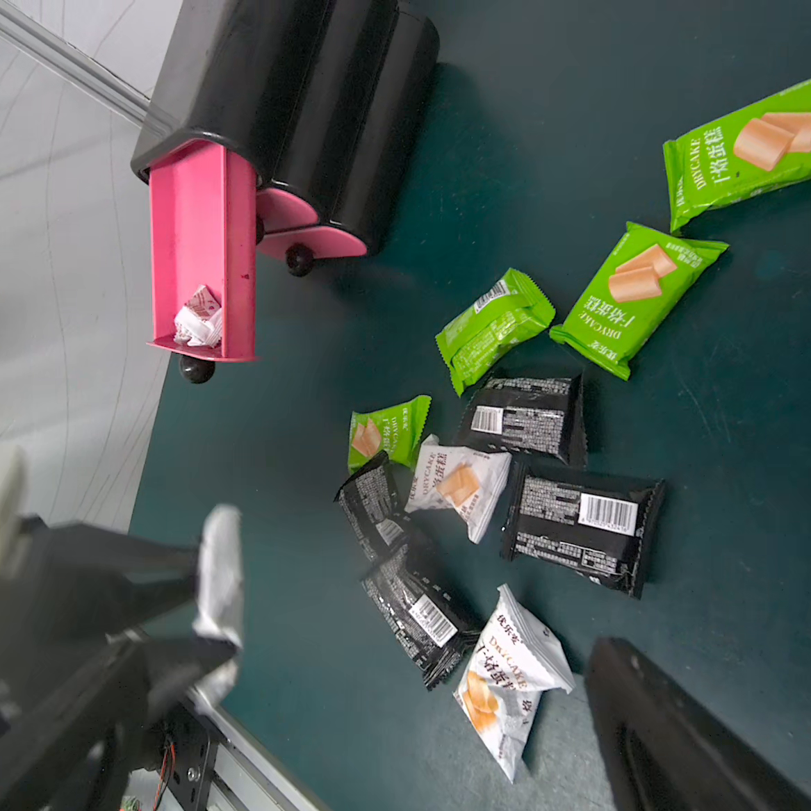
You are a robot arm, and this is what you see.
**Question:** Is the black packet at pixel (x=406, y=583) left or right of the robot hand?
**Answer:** To line up with the black packet at pixel (x=406, y=583), the gripper must shift right.

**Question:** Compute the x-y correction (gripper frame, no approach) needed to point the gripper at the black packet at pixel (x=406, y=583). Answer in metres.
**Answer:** To center the black packet at pixel (x=406, y=583) on the tool axis, the gripper moves 0.031 meters right and 0.139 meters down.

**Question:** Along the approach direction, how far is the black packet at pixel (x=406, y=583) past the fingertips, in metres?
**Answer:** The axial distance from the jaws to the black packet at pixel (x=406, y=583) is 0.159 meters.

